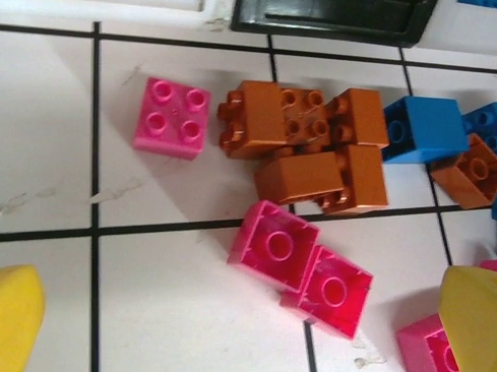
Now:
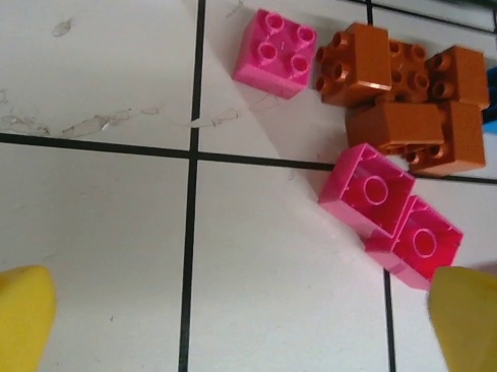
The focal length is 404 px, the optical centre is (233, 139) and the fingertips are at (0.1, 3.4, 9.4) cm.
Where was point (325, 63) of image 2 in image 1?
[226, 119]
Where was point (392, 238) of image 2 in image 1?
[299, 292]
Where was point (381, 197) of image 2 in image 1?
[286, 252]
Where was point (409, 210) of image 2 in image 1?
[315, 261]
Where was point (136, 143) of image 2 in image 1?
[32, 229]
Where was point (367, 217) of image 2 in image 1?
[271, 275]
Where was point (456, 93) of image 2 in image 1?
[354, 136]
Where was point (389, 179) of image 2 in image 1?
[293, 231]
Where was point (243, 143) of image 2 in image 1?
[147, 212]
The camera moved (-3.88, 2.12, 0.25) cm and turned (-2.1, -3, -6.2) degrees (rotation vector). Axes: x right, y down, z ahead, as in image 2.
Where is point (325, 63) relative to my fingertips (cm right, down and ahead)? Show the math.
Match in image 1: (226, 119)
Lens distortion: small
Corrected for the turn = (226, 119) rotated by (2.1, 3, 6.2) degrees = (250, 105)
Shift in x = 250 - 325 = -75 px
Pixels from centre = 250 - 233 = 17 px
Depth = (focal length * move right - pixels from centre * move ahead) / shift = (404 * (-3.88) - 17 * 0.25) / (-75) = (-1567.52 - 4.25) / (-75) = -1571.77 / (-75) = 21.0 cm
Right of the camera = (x - centre x) * depth / focal length = (325 - 233) * 21.0 / 404 = 4.8 cm
Down from the camera = (y - centre y) * depth / focal length = (63 - 139) * 21.0 / 404 = -4.0 cm
Offset = (right, down, depth) - fingertips = (4.8, -4.0, 21.0) - (0.1, 3.4, 9.4) = (4.7, -7.4, 11.6) cm
Is that point where the fingertips would close? no
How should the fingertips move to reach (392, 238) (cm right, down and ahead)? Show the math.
Match in image 1: (299, 292)
Lens distortion: small
Corrected for the turn = (299, 292) rotated by (2.1, 3, 6.2) degrees = (304, 284)
Shift in x = 304 - 392 = -88 px
Pixels from centre = 304 - 233 = 71 px
Depth = (focal length * move right - pixels from centre * move ahead) / shift = (404 * (-3.88) - 71 * 0.25) / (-88) = (-1567.52 - 17.75) / (-88) = -1585.27 / (-88) = 18.0 cm
Right of the camera = (x - centre x) * depth / focal length = (392 - 233) * 18.0 / 404 = 7.1 cm
Down from the camera = (y - centre y) * depth / focal length = (238 - 139) * 18.0 / 404 = 4.4 cm
Offset = (right, down, depth) - fingertips = (7.1, 4.4, 18.0) - (0.1, 3.4, 9.4) = (7.0, 1.0, 8.6) cm
Is that point where the fingertips would close? no
